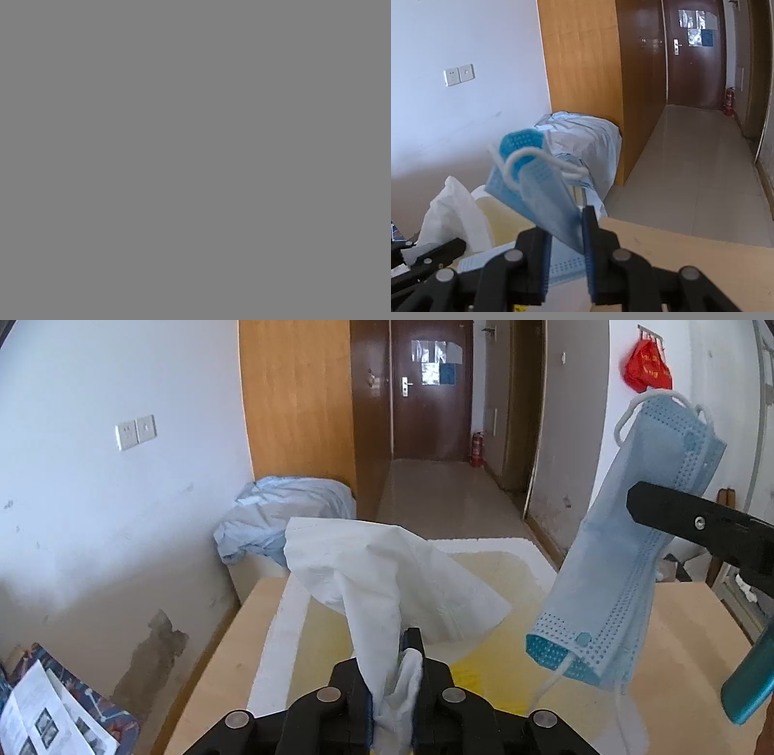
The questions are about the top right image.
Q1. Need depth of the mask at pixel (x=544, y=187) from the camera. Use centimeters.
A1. 8.8

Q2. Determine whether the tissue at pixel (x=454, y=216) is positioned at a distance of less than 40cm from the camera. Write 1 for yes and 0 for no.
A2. 1

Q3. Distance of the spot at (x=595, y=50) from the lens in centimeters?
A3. 138.6

